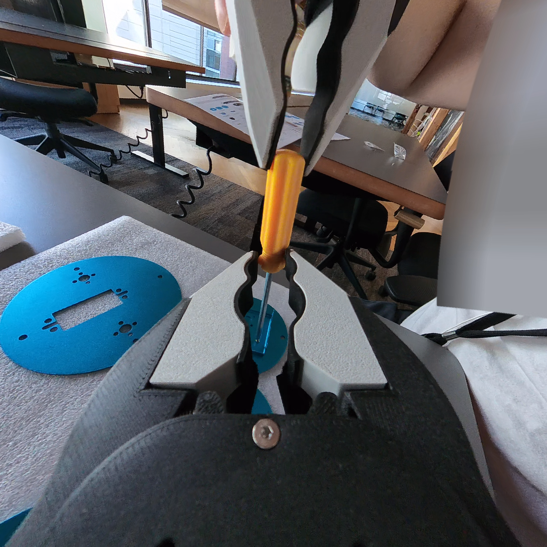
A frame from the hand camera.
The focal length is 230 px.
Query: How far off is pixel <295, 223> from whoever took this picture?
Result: 1817 millimeters
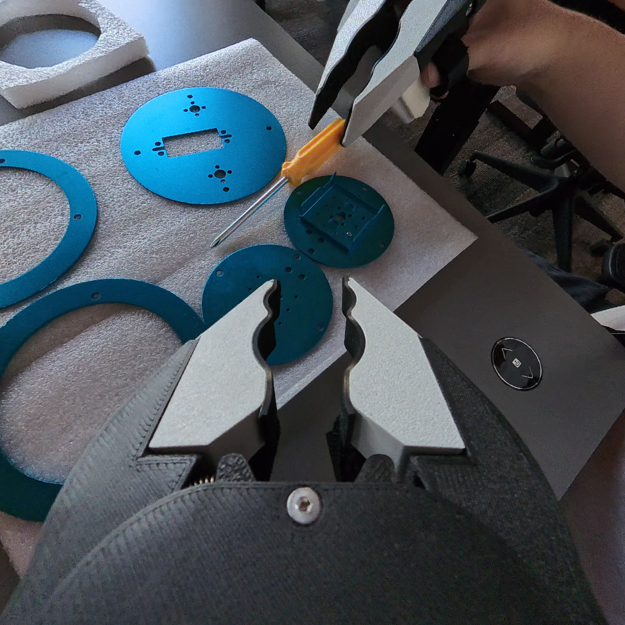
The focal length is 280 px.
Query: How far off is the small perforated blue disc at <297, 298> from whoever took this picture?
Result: 181 millimeters
